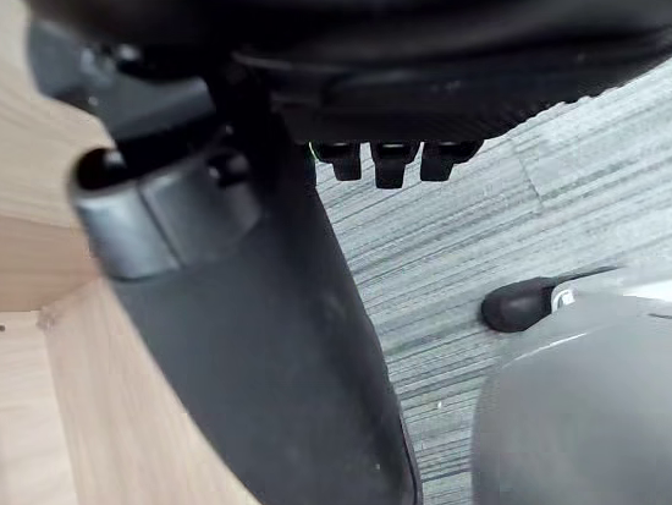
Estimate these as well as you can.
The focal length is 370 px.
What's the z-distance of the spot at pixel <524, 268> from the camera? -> about 56.3 centimetres
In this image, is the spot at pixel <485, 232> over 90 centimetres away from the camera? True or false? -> false
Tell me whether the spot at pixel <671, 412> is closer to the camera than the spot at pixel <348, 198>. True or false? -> true
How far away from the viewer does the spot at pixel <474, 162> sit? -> about 59.9 centimetres
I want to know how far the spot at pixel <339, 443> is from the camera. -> about 6.7 centimetres
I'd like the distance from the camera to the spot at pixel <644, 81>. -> about 52.3 centimetres
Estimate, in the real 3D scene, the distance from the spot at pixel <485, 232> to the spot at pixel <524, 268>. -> about 7.9 centimetres
